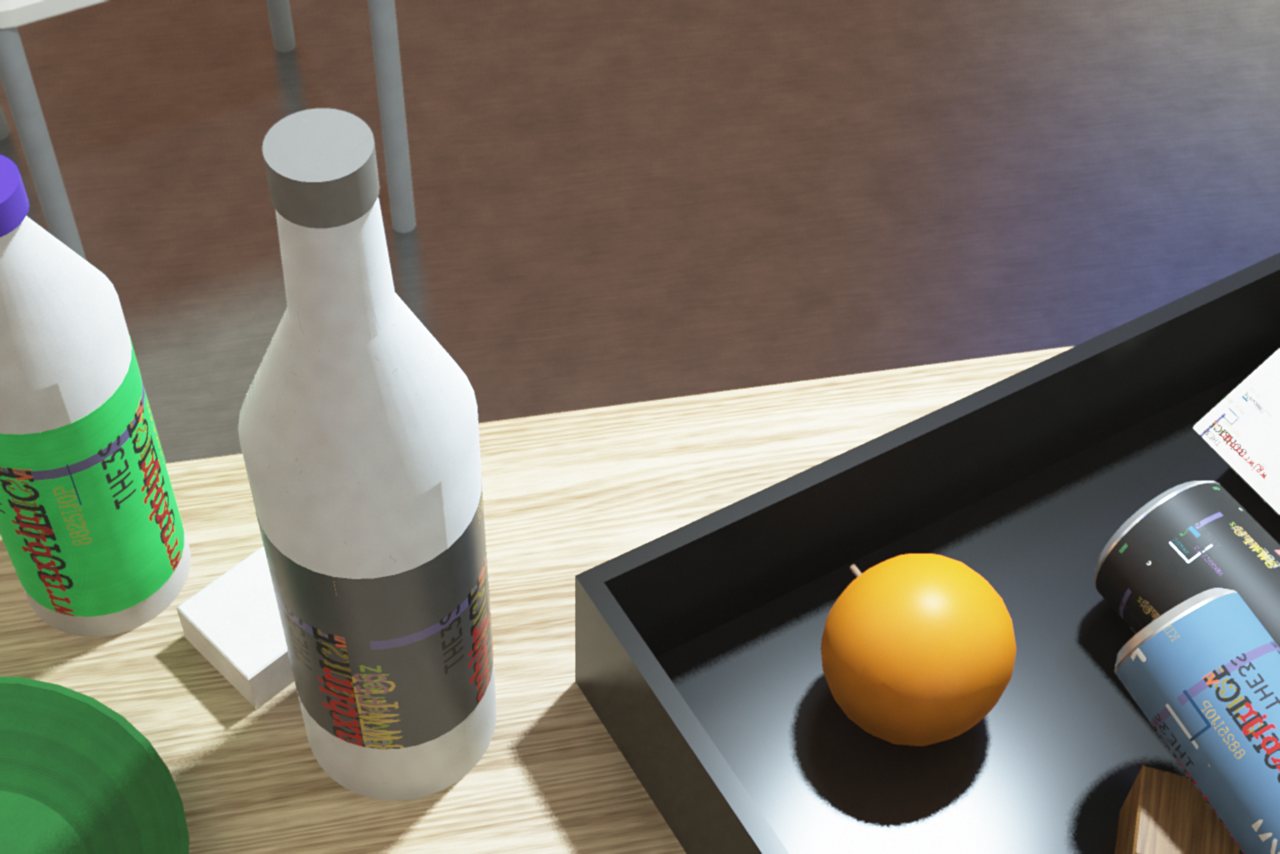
the spot at (148, 763) observed depth:
0.671 m
the spot at (1066, 821) observed depth:
0.689 m
the spot at (1279, 557) observed depth:
0.695 m
